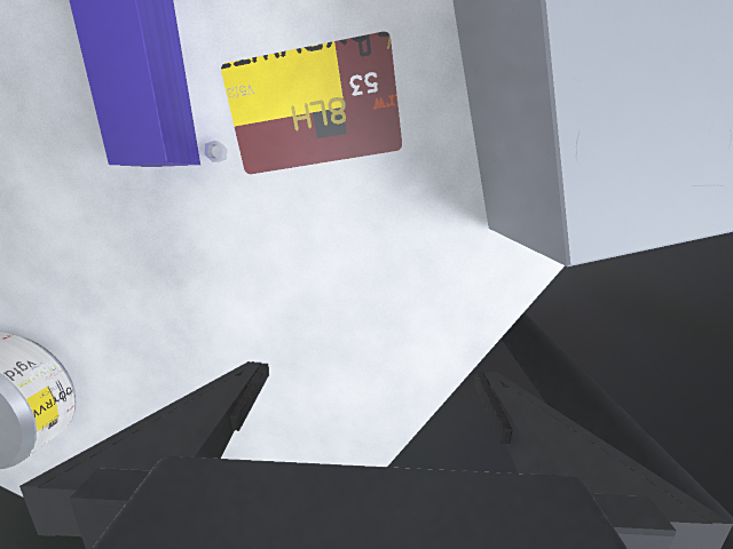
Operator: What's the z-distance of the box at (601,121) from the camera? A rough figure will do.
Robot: The box at (601,121) sits about 87 mm away.
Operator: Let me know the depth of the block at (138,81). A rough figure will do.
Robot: Maybe 143 mm.
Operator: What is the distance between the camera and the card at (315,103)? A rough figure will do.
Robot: Roughly 167 mm.
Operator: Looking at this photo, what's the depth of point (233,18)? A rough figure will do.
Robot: Somewhere near 159 mm.
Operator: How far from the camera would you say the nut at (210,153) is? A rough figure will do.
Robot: About 175 mm.
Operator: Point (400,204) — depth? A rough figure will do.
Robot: That's 178 mm.
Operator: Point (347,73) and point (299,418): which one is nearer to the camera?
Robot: Closer: point (347,73)
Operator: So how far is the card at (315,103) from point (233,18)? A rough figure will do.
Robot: Roughly 55 mm in a straight line.
